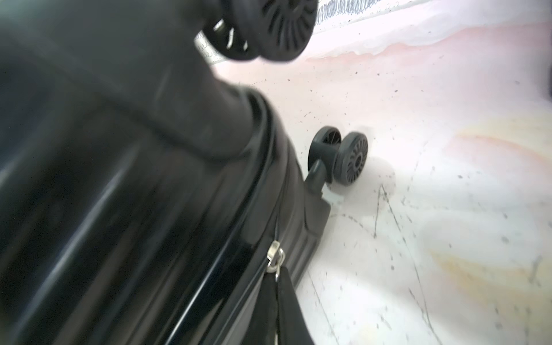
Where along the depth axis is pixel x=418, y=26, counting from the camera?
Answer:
10.1 in
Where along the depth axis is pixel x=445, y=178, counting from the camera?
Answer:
6.7 in
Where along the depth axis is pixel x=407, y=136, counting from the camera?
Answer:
8.0 in
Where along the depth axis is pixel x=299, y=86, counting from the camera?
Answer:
13.0 in
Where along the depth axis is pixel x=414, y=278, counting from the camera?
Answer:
6.0 in
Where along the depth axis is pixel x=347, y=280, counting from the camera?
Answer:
6.9 in
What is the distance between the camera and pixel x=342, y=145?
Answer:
6.6 in
